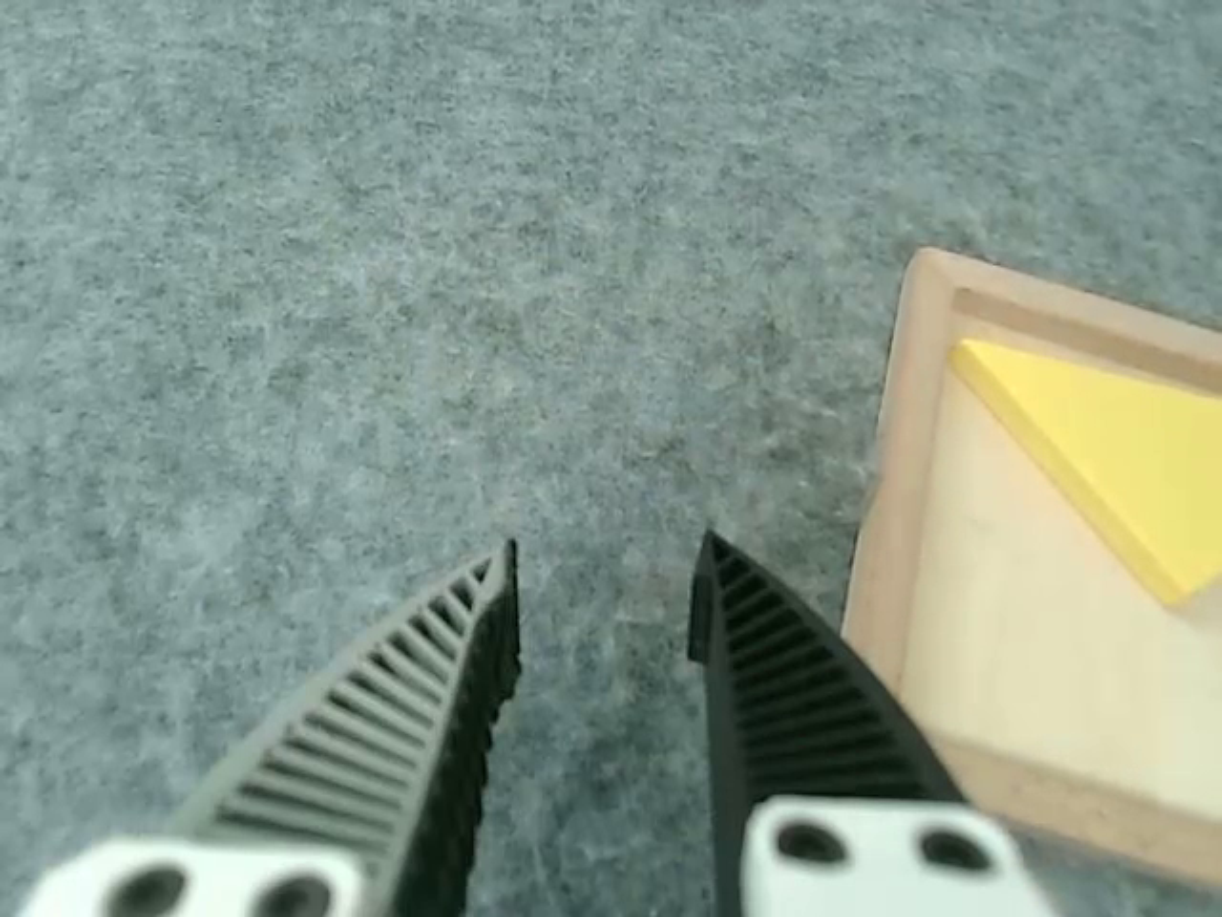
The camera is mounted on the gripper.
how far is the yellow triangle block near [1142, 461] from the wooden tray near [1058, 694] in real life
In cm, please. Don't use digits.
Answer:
five centimetres
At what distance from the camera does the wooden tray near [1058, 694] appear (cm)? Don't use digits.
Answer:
seventeen centimetres
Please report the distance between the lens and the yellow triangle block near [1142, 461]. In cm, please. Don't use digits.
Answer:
eighteen centimetres
